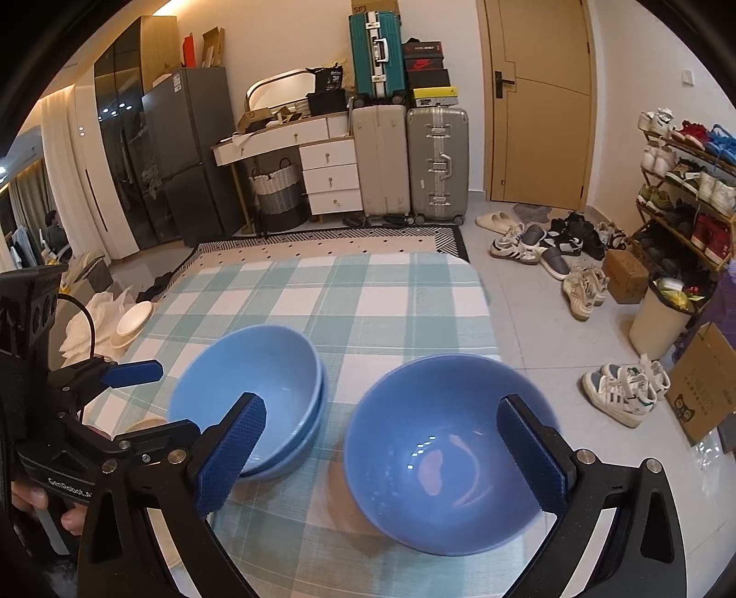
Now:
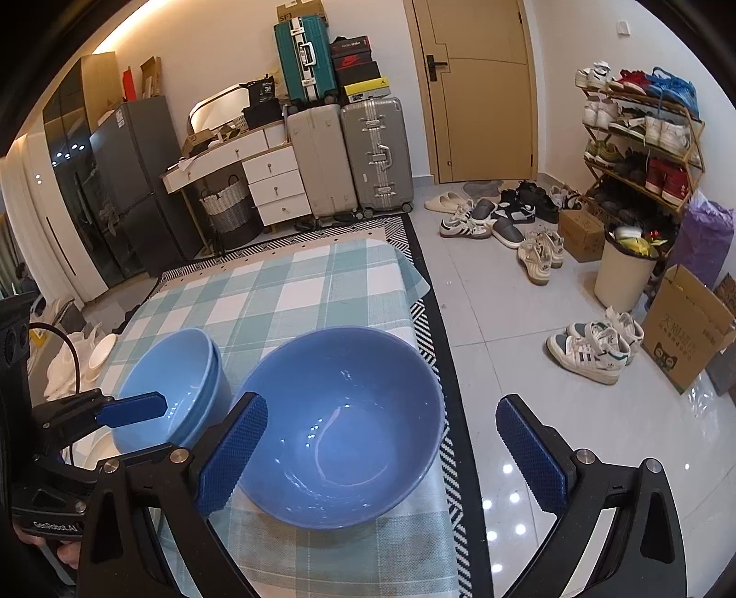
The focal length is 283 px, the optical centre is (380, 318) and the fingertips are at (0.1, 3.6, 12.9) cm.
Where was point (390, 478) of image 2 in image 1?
[488, 507]
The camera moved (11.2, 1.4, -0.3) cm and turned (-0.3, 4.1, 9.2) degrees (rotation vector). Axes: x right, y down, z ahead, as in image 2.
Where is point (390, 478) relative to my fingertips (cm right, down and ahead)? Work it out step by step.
Same point in image 1: (488, 507)
Lens distortion: too large to triangulate
Estimated depth ≈ 22.9 cm
Right of the camera ≈ 0.9 cm
Down from the camera ≈ 14.6 cm
Offset = (right, down, depth) - fingertips = (0.9, 14.6, 22.9) - (0.1, 3.6, 12.9) = (0.8, 11.0, 10.0) cm
If I closed now, would that point be between the fingertips? no
